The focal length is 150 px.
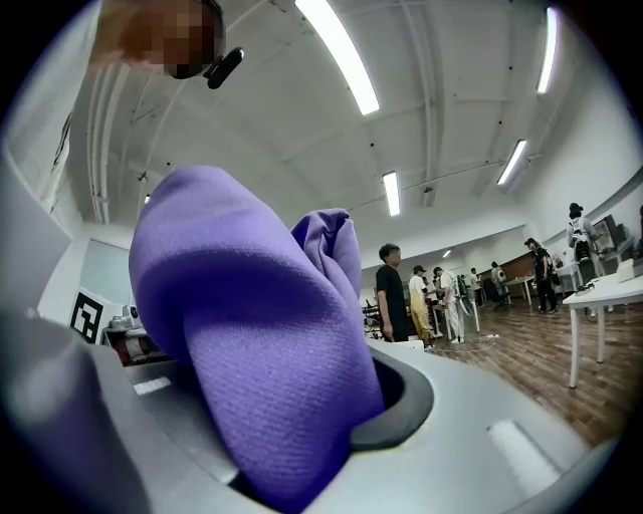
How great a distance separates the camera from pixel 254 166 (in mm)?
2404

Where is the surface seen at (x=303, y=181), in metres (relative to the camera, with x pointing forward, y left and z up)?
(2.946, 0.378, 1.616)

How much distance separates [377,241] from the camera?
408.7 cm

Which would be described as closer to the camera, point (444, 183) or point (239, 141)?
point (239, 141)

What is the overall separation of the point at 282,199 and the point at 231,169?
129.1 cm

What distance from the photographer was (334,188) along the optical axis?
3.204 metres

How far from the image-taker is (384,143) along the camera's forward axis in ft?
6.979

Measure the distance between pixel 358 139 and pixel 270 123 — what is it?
4.586 feet

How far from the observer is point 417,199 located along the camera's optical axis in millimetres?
3381

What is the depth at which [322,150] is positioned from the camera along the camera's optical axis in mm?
2296

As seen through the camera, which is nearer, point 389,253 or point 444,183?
point 389,253

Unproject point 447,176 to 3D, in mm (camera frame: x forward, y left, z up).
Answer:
(2042, -2227, 1468)

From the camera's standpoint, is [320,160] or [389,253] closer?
[389,253]

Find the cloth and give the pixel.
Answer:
(272, 332)

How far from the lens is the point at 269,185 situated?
2.893m

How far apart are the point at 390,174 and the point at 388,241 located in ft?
7.748

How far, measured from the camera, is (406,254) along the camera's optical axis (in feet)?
11.942

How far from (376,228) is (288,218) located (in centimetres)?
247.5
